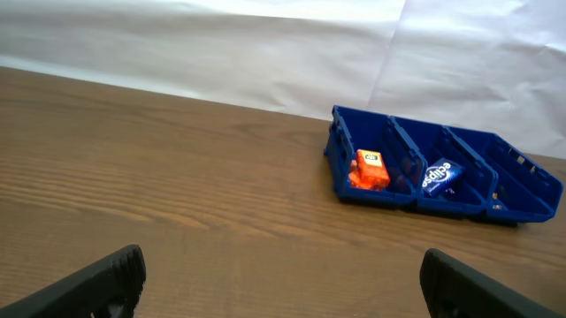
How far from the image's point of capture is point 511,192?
44.0cm

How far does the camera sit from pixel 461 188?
1.364 ft

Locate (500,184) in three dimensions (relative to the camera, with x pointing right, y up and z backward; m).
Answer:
(0.365, -0.040, -0.462)

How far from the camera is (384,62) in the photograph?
55.6 cm

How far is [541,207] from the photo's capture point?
1.295 feet

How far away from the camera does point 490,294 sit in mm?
64

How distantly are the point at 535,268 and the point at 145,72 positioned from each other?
2.327 feet

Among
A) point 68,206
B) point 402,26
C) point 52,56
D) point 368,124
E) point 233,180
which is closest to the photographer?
point 68,206

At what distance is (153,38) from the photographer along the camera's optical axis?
21.73 inches

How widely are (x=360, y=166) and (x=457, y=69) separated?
0.348 metres

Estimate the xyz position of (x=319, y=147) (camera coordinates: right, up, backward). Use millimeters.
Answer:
(79, 23, -526)

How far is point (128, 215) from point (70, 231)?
54 millimetres

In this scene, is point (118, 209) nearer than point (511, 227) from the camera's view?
Yes

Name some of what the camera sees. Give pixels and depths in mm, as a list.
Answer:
- orange candy (371, 168): 395 mm
- blue candy (439, 175): 403 mm
- tray (340, 159): 412 mm

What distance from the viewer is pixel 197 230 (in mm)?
314

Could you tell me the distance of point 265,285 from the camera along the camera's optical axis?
271 mm

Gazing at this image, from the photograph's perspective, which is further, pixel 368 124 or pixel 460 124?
pixel 460 124

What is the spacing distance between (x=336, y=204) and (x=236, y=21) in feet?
1.247
